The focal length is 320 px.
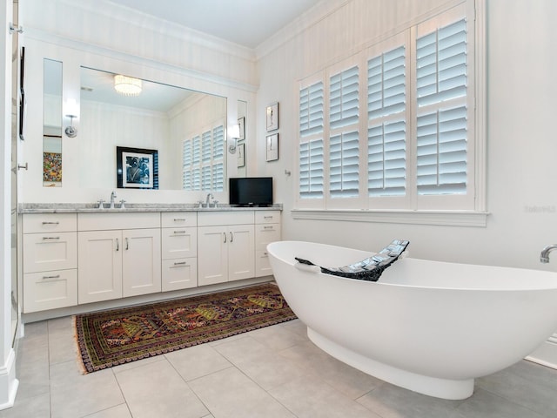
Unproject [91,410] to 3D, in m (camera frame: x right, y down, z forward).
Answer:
(-0.85, 0.92, 1.47)

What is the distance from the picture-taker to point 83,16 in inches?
127

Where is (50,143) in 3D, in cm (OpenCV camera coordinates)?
(-212, -61, 300)

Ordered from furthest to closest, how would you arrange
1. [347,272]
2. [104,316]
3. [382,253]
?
[104,316]
[382,253]
[347,272]

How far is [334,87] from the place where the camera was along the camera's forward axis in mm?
3217

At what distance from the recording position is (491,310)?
4.05ft

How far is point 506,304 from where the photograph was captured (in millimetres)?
1223

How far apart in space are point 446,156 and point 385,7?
1.45 meters

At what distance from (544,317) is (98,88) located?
389cm

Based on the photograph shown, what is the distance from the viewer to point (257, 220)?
3.81 meters

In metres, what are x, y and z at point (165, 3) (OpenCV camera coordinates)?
(-1.17, -2.12, 3.33)

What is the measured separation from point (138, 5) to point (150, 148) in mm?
1462

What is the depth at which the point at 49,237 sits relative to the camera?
2.61m

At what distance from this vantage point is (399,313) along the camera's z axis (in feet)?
4.62

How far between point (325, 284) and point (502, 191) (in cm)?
131

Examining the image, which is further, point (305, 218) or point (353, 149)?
point (305, 218)

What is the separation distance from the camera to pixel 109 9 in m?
3.31

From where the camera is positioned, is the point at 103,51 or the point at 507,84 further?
the point at 103,51

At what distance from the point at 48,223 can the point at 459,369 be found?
9.73 feet

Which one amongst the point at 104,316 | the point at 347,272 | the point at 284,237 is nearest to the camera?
the point at 347,272

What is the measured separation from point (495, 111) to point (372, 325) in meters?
1.60

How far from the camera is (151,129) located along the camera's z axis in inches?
142

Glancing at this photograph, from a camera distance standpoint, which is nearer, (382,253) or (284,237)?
(382,253)
